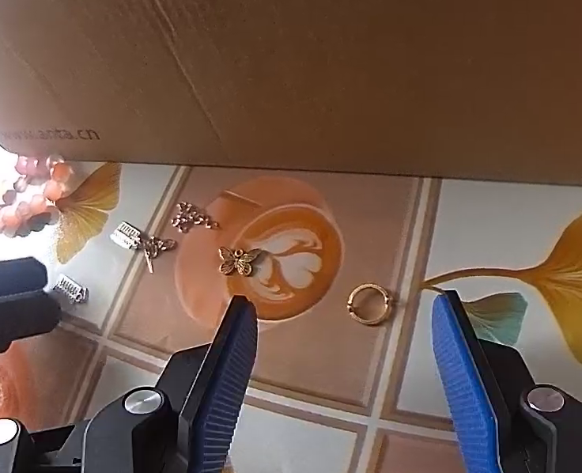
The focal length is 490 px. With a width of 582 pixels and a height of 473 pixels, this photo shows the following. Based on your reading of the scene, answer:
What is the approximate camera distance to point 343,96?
13.9cm

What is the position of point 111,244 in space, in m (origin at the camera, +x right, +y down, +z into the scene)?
(-0.074, 0.004, 0.191)

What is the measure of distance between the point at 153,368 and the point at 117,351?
0.056 ft

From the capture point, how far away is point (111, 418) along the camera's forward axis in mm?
78

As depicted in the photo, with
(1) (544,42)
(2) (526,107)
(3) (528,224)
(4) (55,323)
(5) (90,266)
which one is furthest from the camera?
(5) (90,266)

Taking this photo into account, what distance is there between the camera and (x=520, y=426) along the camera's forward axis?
0.072m

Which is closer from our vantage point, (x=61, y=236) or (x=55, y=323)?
(x=55, y=323)

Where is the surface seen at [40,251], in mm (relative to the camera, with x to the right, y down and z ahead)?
(-115, 9, 202)

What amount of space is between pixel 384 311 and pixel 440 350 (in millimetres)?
34

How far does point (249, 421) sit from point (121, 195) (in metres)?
0.115

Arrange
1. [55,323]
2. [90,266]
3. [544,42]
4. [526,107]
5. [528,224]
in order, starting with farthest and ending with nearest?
[90,266]
[55,323]
[528,224]
[526,107]
[544,42]

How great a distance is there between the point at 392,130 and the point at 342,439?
9.5 cm

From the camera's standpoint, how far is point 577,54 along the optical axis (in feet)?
0.329

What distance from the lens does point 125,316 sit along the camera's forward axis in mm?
171

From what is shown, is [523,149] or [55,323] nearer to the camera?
[523,149]

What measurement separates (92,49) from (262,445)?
13.7cm

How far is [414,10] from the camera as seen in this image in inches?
4.13

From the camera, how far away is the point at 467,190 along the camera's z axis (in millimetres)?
158

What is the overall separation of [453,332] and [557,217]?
73 millimetres

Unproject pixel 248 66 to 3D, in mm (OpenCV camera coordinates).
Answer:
(-13, -50, 138)

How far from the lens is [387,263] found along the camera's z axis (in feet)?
0.504

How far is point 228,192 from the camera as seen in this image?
0.188 m

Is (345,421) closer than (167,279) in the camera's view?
Yes
